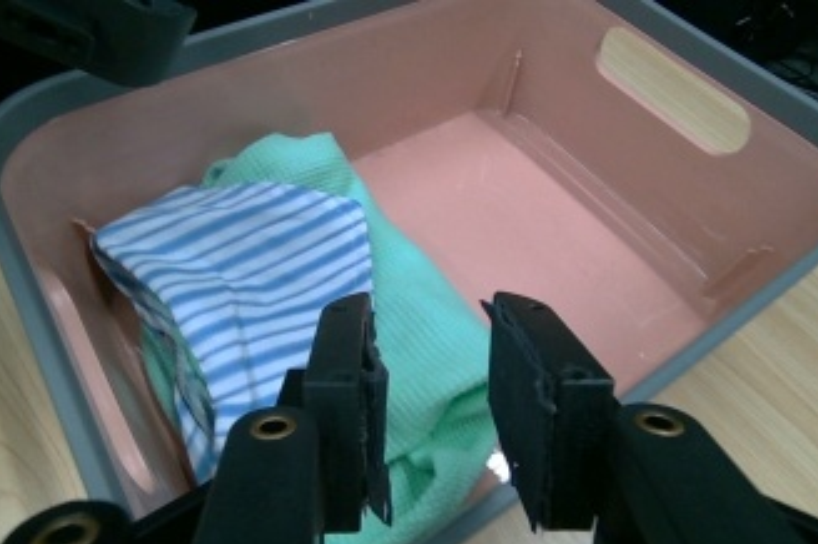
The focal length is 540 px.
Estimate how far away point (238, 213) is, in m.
0.222
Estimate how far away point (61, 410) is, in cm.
12.3
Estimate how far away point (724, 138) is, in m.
0.330
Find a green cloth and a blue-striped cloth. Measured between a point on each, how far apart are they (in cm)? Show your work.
Green cloth: pixel (432, 335), depth ≈ 20.6 cm
Blue-striped cloth: pixel (230, 258), depth ≈ 22.1 cm
Difference in the image plane ≈ 8.7 cm
Depth difference = 22.1 − 20.6 = 1.5 cm
Distance = √(difference in the image plane² + depth difference²) = √(8.7² + 1.5²) = 8.8 cm
